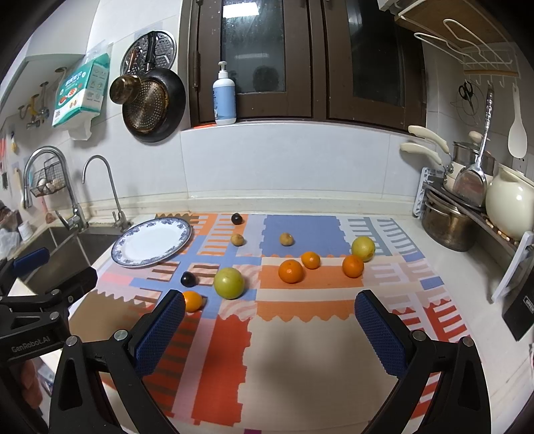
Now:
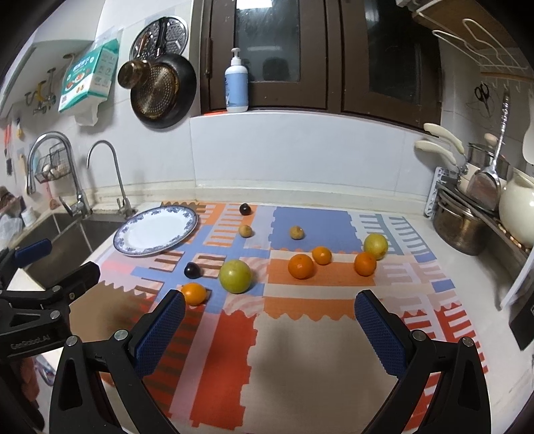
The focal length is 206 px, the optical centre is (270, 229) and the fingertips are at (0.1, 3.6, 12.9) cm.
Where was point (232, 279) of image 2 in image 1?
[225, 286]
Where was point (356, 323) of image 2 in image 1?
[345, 323]
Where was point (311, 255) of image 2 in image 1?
[301, 260]
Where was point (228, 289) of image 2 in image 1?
[222, 295]
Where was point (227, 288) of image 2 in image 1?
[222, 295]
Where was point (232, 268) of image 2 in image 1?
[225, 275]
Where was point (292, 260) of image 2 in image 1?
[282, 265]
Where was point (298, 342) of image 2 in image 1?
[291, 342]
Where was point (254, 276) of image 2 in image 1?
[246, 283]
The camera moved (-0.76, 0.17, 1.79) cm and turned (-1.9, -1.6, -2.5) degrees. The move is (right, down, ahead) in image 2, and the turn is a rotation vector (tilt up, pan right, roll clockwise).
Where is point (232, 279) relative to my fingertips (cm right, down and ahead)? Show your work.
Match in image 1: (225, 286)
Lens distortion: small
Corrected for the turn = (225, 286) rotated by (1.9, 1.6, 2.5) degrees = (229, 277)
Shift in x = 229 − 232 = -3 px, too small to triangulate
Depth by eye ≈ 27.5 cm
Right of the camera ≈ -5.2 cm
Down from the camera ≈ 6.9 cm
From the fingertips = (right, down, depth) − fingertips = (-5.2, 6.9, 27.5) − (0.1, 3.6, 12.9) = (-5.3, 3.3, 14.6) cm
Between the fingers? no
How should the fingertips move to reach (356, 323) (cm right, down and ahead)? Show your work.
Match in image 1: (345, 323)
Lens distortion: too large to triangulate
Depth by eye ≈ 23.9 cm
Right of the camera ≈ 11.6 cm
Down from the camera ≈ 12.6 cm
From the fingertips = (right, down, depth) − fingertips = (11.6, 12.6, 23.9) − (0.1, 3.6, 12.9) = (11.5, 9.0, 11.0) cm
Between the fingers? no
